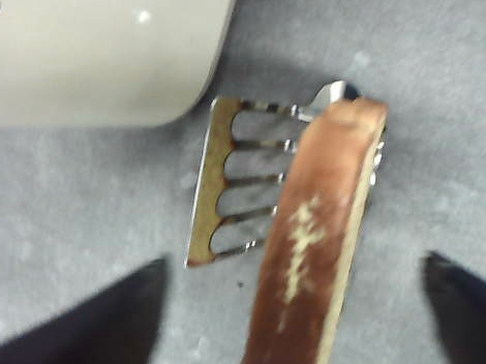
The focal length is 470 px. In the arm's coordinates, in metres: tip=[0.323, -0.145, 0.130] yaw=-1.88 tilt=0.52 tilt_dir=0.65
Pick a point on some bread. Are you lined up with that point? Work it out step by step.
Bread: pixel (308, 249)
Where the gripper would land: (297, 268)
Gap right in the picture ≈ 0.013 m
Gap up in the picture ≈ 0.012 m
Picture right, in the arm's axes = (cos(yaw), sin(yaw)) = (cos(-1.88), sin(-1.88)) = (-0.304, -0.953)
Picture up, in the arm's axes = (-sin(yaw), cos(yaw)) = (0.953, -0.304)
Move = gap right × picture right + gap up × picture up = 0.013 × (-0.304, -0.953) + 0.012 × (0.953, -0.304) = (0.007, -0.016) m
New position = tip + move = (0.323, -0.145) + (0.007, -0.016) = (0.330, -0.161) m
Length of the move = √(0.007² + (-0.016)²) = 0.017 m
Lined up (within 0.02 m)? 0.017 < 0.02, so yes
